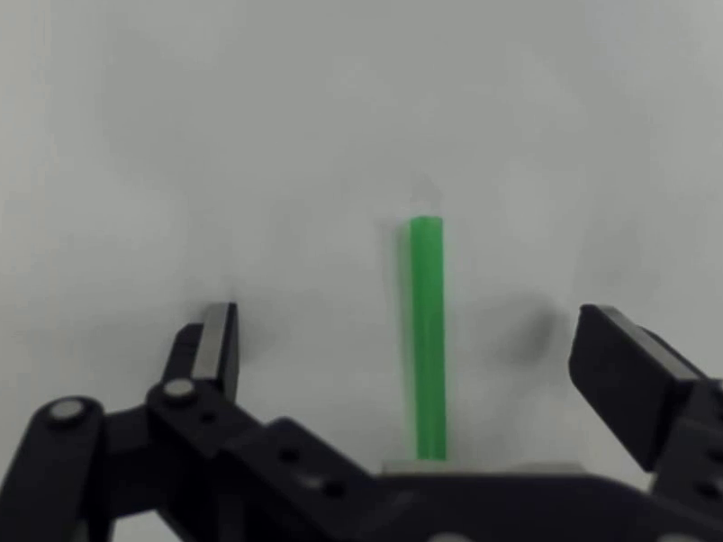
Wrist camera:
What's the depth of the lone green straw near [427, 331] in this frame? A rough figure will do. 6 inches
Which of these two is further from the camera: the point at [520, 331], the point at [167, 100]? the point at [520, 331]
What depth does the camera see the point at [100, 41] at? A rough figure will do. 5 inches
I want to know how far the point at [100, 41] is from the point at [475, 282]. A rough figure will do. 4 inches
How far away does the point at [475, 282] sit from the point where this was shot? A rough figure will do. 6 inches
